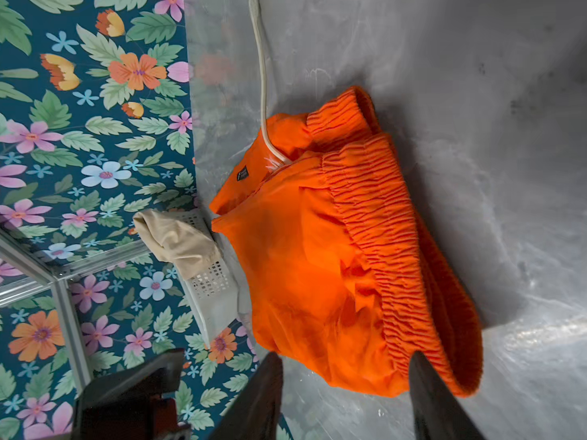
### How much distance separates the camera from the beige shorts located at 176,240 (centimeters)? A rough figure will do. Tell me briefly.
Looking through the camera, the beige shorts located at 176,240 is about 73 centimeters away.

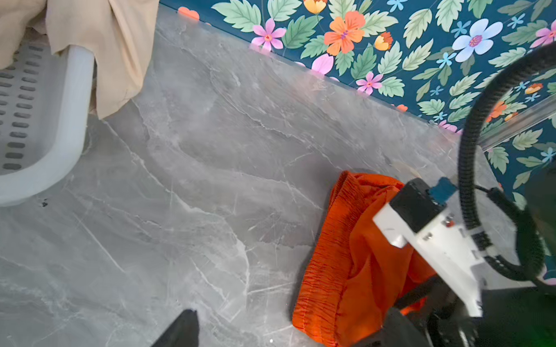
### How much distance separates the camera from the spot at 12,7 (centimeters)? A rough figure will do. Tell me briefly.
Looking through the camera, the spot at 12,7 is about 24 centimeters away.

